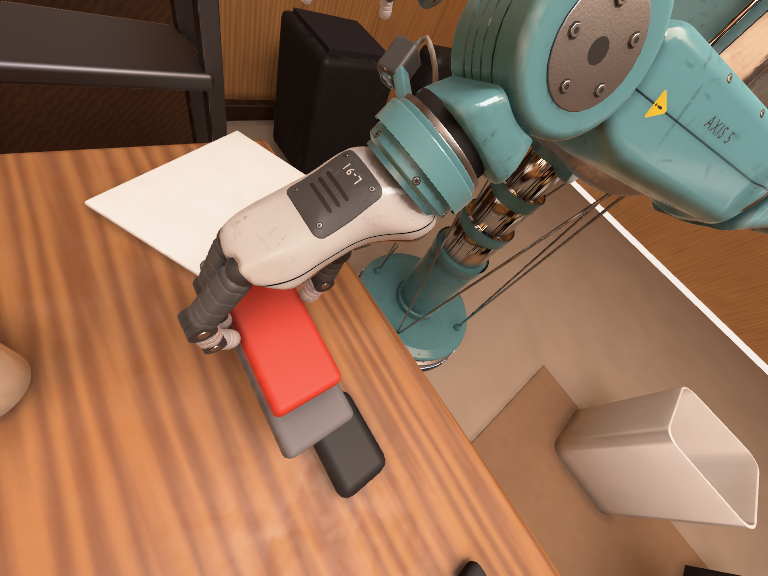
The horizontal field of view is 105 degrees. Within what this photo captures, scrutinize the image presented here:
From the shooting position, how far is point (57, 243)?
12.94 inches

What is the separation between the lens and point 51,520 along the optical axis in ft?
0.747

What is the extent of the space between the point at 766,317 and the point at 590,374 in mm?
2064

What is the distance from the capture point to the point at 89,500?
0.787 ft

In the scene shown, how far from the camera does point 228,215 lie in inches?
16.47

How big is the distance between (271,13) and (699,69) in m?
1.866

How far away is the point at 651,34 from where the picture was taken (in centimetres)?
11.4

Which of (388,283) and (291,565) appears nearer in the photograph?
(291,565)

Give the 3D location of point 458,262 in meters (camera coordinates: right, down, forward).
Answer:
(0.203, -0.069, 0.802)

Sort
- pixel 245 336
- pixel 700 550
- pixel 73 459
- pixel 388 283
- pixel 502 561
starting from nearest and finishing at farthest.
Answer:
pixel 245 336
pixel 73 459
pixel 502 561
pixel 388 283
pixel 700 550

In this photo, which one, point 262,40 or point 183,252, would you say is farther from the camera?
point 262,40

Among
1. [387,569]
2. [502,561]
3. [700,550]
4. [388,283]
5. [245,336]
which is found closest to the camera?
[245,336]

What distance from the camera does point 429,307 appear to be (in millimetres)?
975

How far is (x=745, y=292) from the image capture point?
2.388m

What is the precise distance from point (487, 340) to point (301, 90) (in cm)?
143.2

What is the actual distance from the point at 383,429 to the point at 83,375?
0.305 meters

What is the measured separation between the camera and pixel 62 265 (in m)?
0.319

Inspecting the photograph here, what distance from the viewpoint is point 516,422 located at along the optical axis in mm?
1276

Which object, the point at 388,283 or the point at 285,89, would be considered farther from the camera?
the point at 285,89

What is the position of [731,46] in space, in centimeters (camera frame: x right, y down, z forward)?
(38.8, -27.0, 33.0)

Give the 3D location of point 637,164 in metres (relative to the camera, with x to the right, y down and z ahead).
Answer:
(0.135, -0.066, 0.158)

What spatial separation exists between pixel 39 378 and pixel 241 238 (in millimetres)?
289

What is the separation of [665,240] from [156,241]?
363.6cm
